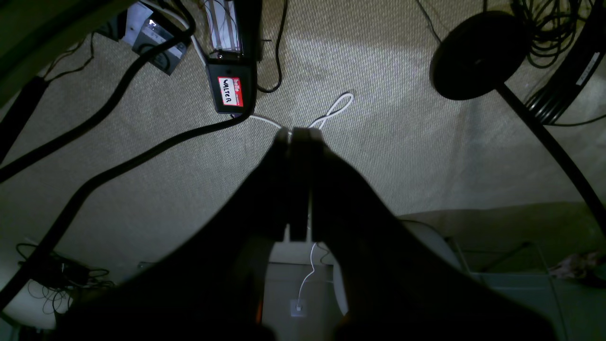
**Question:** How far is the spot at pixel 162,94 located from the spot at pixel 353,96? (Unit: inches) Number only.
**Answer:** 19.3

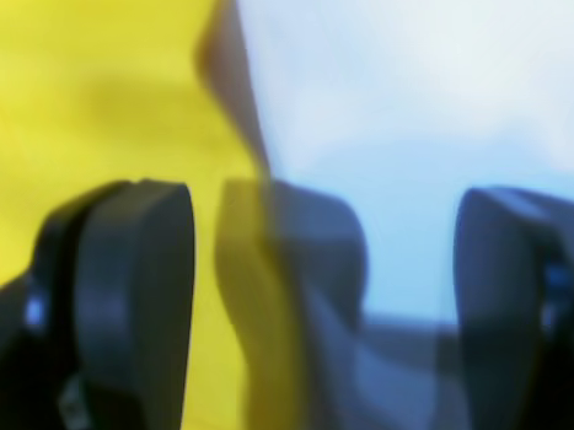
**Question:** How far is the spot at pixel 258,350 located from the spot at pixel 311,337? (Unit: inches) Number only.
**Answer:** 0.5

